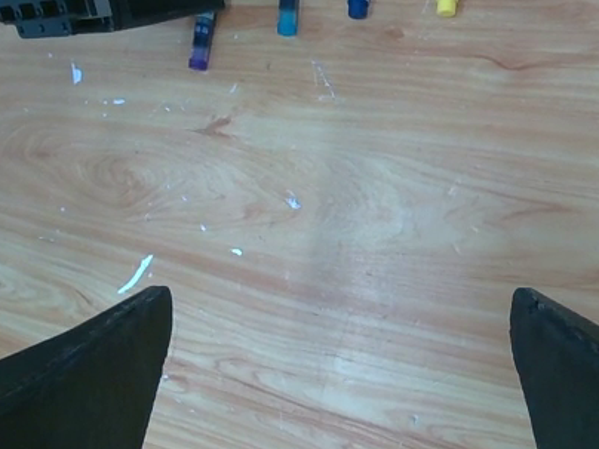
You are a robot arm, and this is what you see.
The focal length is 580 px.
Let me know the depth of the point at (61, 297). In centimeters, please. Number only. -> 37.6
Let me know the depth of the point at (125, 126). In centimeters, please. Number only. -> 35.8
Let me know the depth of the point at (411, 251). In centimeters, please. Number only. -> 27.5
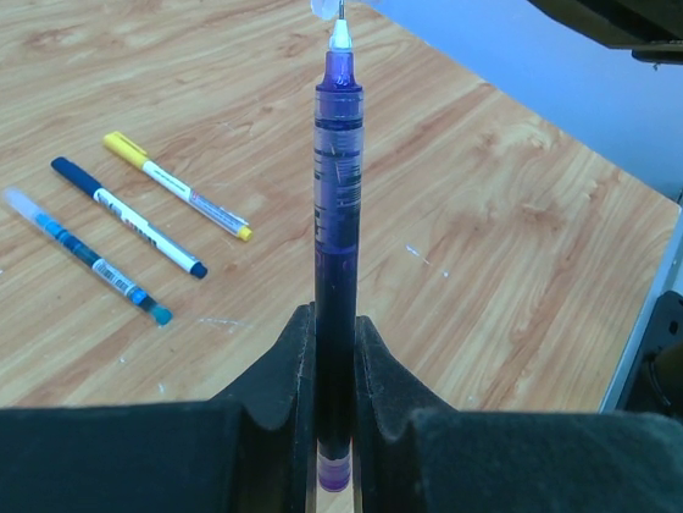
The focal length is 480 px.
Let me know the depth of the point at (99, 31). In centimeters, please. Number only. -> 45.5
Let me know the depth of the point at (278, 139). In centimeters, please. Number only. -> 42.5
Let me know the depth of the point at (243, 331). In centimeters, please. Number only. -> 30.9
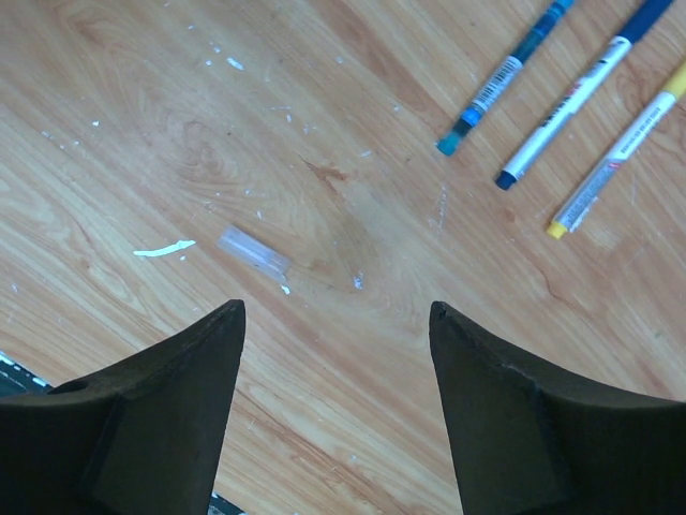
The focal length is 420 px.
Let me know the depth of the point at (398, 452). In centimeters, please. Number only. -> 28.2
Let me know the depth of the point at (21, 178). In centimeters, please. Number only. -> 21.7
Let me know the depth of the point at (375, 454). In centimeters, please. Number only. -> 28.1
